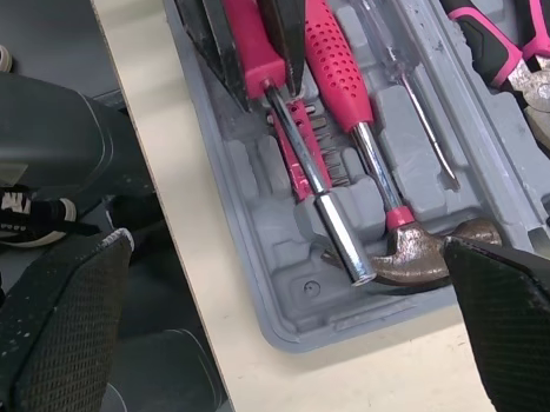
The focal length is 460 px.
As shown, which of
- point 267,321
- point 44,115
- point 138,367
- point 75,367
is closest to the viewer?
point 75,367

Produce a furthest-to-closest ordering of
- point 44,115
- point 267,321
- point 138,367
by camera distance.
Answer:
point 44,115 → point 138,367 → point 267,321

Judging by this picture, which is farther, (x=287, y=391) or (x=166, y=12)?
(x=166, y=12)

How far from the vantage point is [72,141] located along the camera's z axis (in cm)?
37.6

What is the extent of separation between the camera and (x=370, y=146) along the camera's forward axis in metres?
0.216

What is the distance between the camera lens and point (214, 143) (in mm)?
216

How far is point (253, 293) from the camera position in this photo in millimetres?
195

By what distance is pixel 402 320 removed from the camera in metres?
0.188

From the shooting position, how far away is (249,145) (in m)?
0.223

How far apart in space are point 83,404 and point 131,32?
0.226 meters

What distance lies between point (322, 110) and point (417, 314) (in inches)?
4.12

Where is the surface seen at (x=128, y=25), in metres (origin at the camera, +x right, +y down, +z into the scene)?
(-0.081, -0.100, 0.254)

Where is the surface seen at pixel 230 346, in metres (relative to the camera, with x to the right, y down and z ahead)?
(-0.020, 0.062, 0.202)

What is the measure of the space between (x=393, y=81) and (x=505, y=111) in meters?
0.053

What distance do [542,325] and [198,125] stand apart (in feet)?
0.628

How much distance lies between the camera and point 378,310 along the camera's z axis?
0.629 ft

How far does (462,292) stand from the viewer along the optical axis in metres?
0.097

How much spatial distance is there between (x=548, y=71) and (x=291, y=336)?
0.571ft

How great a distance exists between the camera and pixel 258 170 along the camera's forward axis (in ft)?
0.717

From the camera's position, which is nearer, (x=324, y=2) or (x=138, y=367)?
(x=324, y=2)

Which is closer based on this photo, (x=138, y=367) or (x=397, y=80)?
(x=397, y=80)

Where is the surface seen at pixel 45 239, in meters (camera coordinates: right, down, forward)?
(-0.463, 0.068, 0.913)

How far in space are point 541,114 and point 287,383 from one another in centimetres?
16.9
